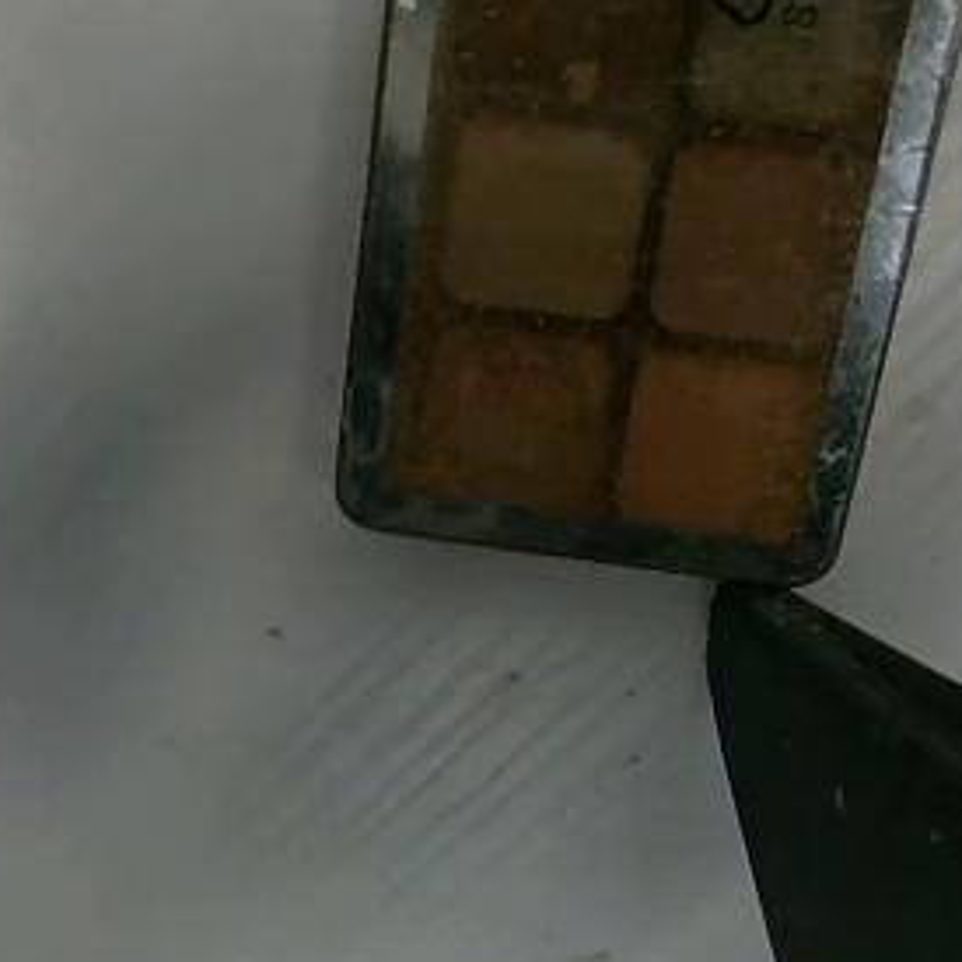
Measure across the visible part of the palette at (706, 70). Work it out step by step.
Real size ≈ 5.1 cm
Opposite edges: (391, 35), (940, 97)
Size in pixels = √((940 - 391)² + (97 - 35)²) = 552 px
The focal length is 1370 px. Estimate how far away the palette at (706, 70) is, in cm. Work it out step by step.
Depth = focal length · real size / size in pixels = 1370 · 5.1 / 552 = 12.7 cm
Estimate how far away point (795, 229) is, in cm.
13.1
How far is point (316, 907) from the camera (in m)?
0.173
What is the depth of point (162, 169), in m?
0.143
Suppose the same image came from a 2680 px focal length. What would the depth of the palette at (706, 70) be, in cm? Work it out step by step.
Depth = focal length · real size / size in pixels = 2680 · 5.1 / 552 = 24.8 cm
